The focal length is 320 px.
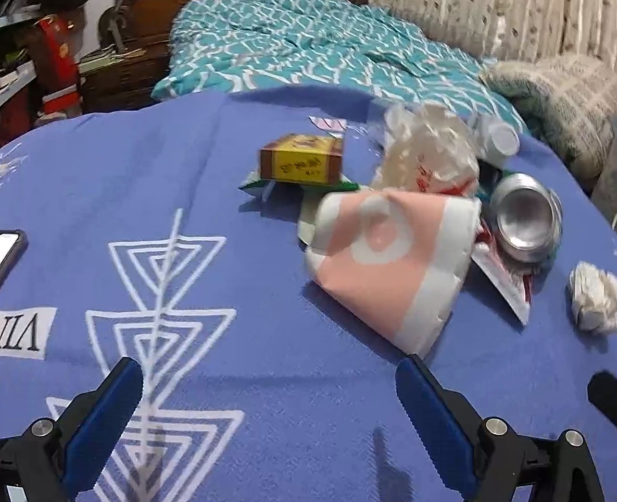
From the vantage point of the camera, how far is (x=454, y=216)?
139mm

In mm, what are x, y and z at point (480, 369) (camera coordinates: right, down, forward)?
(104, 67, 160)

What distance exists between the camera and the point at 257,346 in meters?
0.158

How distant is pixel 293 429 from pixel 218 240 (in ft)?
0.438

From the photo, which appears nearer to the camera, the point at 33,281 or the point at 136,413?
the point at 136,413

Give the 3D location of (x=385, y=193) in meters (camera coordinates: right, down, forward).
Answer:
(0.040, -0.030, 0.159)

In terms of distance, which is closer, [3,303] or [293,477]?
[293,477]

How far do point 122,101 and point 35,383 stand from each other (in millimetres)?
1695

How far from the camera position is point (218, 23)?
51.18 inches

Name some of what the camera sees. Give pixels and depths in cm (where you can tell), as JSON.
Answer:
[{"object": "bed", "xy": [311, 44]}, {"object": "yellow box", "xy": [303, 161], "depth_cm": 21.2}, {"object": "blue cloth-covered table", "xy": [197, 174], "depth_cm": 27.2}]

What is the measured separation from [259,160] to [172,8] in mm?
1922

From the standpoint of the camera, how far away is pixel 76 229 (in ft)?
0.669

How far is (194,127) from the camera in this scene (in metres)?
0.359

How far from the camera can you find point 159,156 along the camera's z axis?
0.981 feet

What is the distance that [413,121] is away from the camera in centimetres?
16.8

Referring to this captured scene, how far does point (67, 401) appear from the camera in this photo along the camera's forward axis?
0.113 metres

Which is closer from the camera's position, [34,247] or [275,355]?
[275,355]

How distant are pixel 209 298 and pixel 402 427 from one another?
0.127 m
